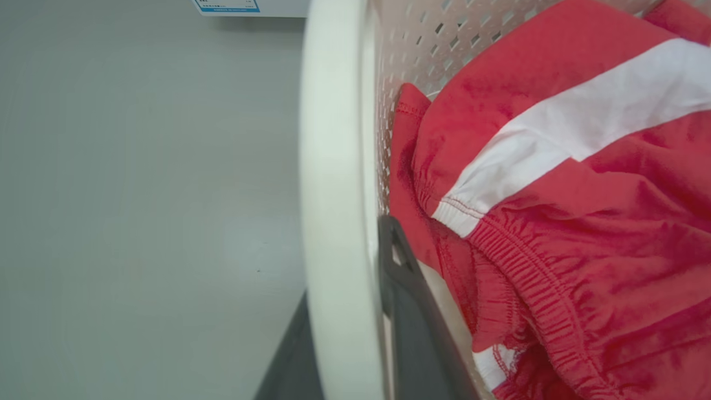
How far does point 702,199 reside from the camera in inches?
4.75

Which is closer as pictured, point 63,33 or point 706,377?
point 706,377

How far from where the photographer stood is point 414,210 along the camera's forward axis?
0.494 ft

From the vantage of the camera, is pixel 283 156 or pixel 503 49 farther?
pixel 283 156

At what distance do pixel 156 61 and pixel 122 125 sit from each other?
0.05 meters

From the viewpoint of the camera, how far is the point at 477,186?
13.5 cm

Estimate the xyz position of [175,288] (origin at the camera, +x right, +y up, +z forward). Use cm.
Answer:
(-11.7, -5.7, 20.1)

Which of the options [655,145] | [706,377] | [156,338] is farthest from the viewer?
[156,338]

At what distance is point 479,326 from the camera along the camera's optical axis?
13.8 centimetres

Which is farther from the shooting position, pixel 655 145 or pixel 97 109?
pixel 97 109

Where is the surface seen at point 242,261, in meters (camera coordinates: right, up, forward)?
(-0.074, -0.041, 0.206)

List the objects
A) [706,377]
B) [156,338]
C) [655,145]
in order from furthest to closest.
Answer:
[156,338]
[655,145]
[706,377]

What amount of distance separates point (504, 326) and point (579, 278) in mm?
37

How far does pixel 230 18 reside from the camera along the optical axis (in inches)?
9.05

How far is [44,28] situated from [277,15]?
0.17 meters

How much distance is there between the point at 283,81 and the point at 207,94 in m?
0.05

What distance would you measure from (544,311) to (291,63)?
0.21m

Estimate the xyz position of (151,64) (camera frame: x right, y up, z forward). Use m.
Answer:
(-0.142, 0.095, 0.222)

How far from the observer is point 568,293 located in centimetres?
12.3

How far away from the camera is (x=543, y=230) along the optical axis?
0.438 feet

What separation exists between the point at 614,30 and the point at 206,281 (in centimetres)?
25.4

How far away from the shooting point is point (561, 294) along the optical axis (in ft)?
0.41

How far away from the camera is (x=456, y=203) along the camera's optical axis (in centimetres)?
14.0
